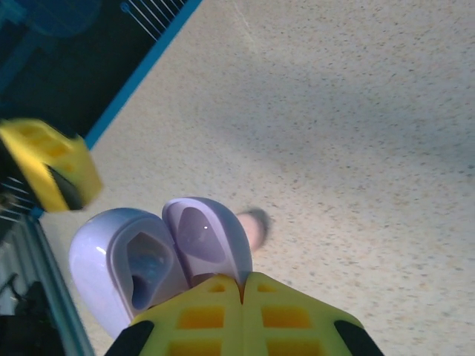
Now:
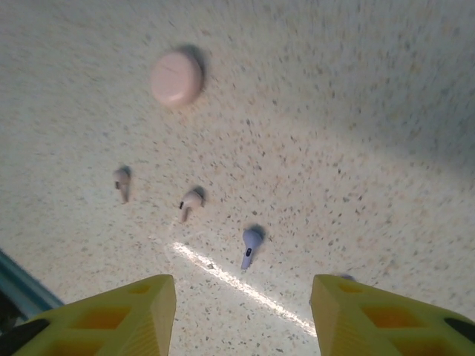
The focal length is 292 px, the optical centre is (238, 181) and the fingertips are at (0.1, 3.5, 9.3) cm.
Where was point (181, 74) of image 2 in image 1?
[249, 232]
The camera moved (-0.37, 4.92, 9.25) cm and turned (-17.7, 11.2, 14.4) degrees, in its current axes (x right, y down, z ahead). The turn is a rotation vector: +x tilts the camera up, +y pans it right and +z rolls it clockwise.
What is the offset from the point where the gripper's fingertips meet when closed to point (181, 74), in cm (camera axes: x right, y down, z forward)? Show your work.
In image 1: (249, 232)
Lens distortion: small
Corrected for the turn = (249, 232) rotated by (17.7, -11.2, -14.4) degrees = (193, 145)
Parallax in y = 145 - 74 = 71 px
Pixels from centre = 145 - 181 = -36 px
Depth = (focal length * move down - pixels from centre * move ahead) / parallax = (292 * 4.92 - (-36) * 9.25) / 71 = (1436.64 - (-333)) / 71 = 1769.64 / 71 = 24.9 cm
Right of the camera = (x - centre x) * depth / focal length = (181 - 238) * 24.9 / 292 = -4.9 cm
Down from the camera = (y - centre y) * depth / focal length = (74 - 181) * 24.9 / 292 = -9.1 cm
Offset = (right, down, depth) - fingertips = (-4.9, -9.1, 24.9) - (0.1, 3.5, 9.3) = (-5.0, -12.6, 15.6) cm
Between the fingers? no
